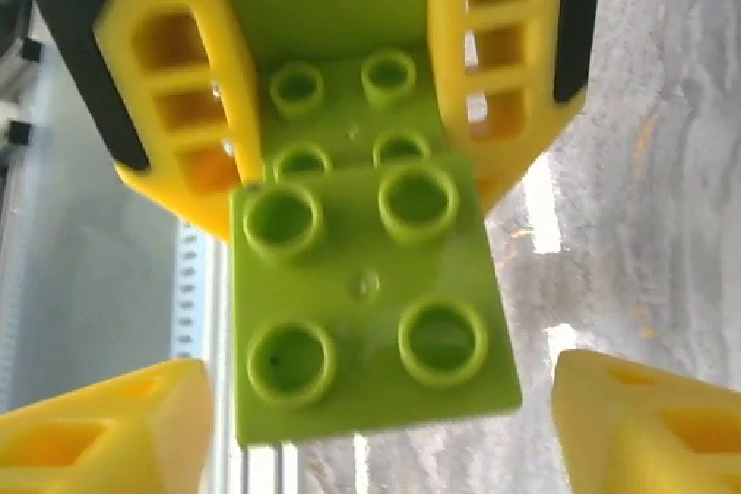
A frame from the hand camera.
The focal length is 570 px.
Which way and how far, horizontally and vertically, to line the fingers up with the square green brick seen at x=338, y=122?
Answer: Left 0.7 centimetres and up 3.7 centimetres
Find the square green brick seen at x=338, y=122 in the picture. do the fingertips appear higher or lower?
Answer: Lower
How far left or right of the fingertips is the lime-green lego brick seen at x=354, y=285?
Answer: Left 0.4 centimetres
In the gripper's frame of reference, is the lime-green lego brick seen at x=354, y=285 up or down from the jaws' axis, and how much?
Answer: Up 2.7 centimetres
